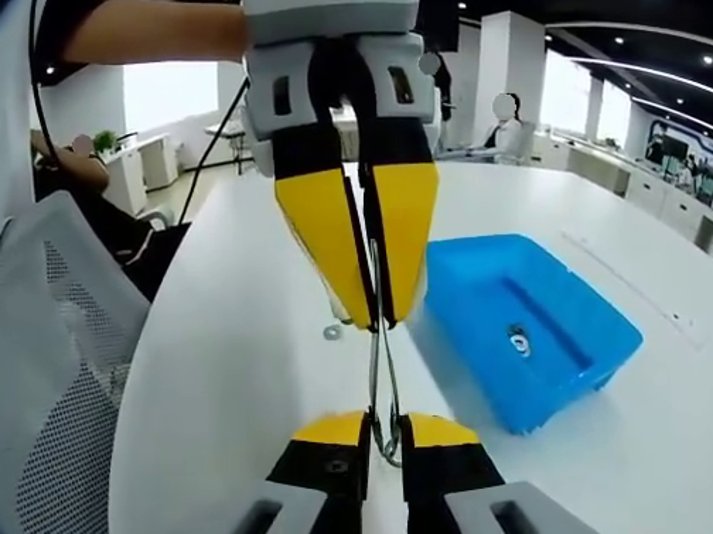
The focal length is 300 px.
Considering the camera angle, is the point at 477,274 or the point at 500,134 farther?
the point at 500,134

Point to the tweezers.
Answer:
[379, 356]

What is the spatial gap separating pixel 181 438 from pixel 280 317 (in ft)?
0.435

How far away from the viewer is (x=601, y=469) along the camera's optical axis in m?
0.108

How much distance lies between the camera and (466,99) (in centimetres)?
381.5

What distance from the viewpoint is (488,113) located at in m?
3.594

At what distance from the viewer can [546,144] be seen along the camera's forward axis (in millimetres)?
2611

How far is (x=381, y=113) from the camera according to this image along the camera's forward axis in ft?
0.316

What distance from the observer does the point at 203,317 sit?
0.813ft

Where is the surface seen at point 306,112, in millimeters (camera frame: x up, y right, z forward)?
(55, -19, 95)

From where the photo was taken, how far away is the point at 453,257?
25.7 cm

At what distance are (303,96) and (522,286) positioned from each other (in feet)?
0.878

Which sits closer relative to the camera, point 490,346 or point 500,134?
point 490,346

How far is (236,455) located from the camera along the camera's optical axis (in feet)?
0.467

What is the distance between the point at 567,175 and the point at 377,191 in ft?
3.576

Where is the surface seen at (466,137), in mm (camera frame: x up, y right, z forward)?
(1975, 1600, 3993)

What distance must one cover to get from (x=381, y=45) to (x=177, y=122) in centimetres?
475.3

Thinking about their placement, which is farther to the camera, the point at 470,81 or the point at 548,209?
the point at 470,81
